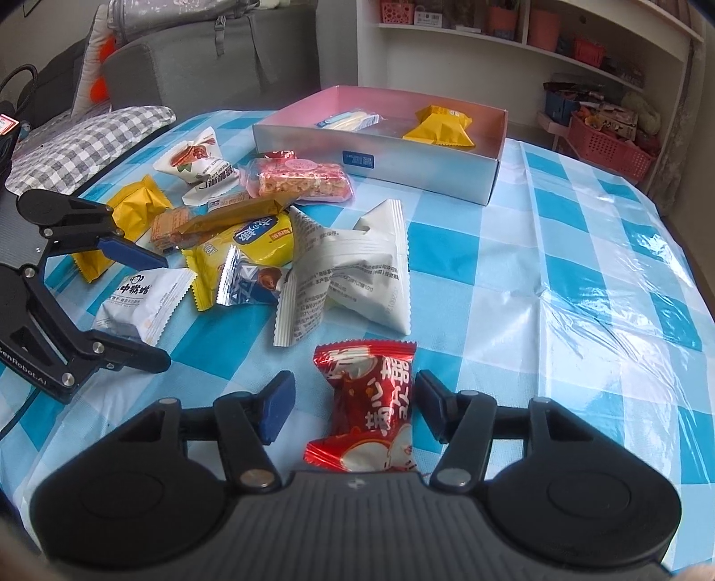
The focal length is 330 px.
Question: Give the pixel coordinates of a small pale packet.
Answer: (349, 121)

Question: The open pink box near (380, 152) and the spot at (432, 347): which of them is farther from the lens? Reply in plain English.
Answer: Farther: the open pink box near (380, 152)

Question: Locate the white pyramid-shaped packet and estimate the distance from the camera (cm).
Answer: (358, 268), 16.2 cm

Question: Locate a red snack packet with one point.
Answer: (373, 409)

